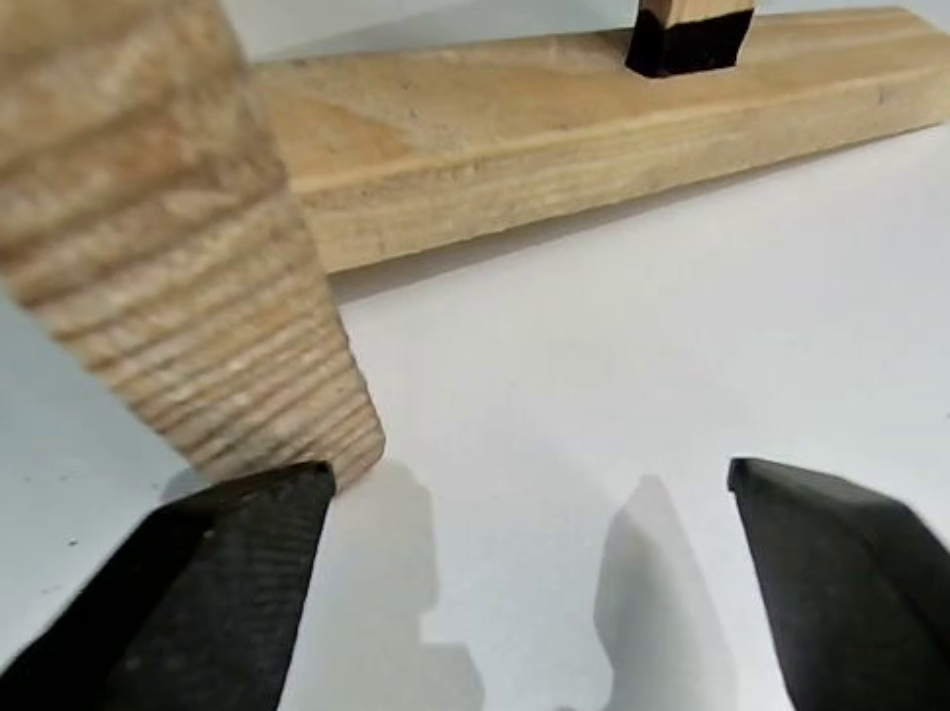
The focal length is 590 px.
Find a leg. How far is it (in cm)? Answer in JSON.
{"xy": [621, 102], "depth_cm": 13.4}
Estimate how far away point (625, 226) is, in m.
0.159
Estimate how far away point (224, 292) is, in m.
0.069
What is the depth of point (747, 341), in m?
0.141
